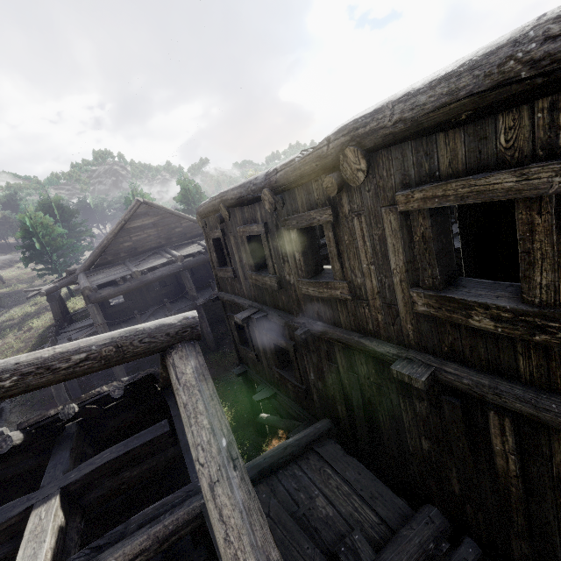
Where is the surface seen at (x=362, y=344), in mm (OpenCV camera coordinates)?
(1240, 974, 4242)

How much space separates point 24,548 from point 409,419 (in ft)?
19.9

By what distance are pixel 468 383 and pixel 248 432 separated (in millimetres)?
10308

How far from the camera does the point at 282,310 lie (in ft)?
21.0

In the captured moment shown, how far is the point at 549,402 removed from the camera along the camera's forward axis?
2484 mm

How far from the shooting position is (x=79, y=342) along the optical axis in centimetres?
350

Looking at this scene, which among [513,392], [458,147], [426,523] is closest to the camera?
[458,147]

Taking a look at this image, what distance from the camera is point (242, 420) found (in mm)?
11898

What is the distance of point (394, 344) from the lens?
12.7 feet

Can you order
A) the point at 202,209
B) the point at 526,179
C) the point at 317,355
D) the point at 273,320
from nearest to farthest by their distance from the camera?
the point at 526,179 < the point at 317,355 < the point at 273,320 < the point at 202,209

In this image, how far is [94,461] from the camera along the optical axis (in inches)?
219

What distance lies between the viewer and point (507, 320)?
253 cm

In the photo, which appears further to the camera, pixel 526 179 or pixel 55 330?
pixel 55 330

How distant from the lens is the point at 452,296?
2.86 meters

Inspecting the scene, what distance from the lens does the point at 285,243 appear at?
211 inches

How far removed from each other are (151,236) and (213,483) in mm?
16297

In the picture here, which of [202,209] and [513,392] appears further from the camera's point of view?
[202,209]

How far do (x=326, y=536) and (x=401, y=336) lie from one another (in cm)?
287

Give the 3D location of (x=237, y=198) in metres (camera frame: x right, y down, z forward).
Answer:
(-0.95, -1.83, 6.26)

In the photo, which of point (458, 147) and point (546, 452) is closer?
point (458, 147)

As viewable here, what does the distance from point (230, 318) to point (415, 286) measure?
7049 millimetres

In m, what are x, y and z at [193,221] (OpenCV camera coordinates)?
(-5.58, -3.79, 17.95)

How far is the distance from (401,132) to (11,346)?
29.3m
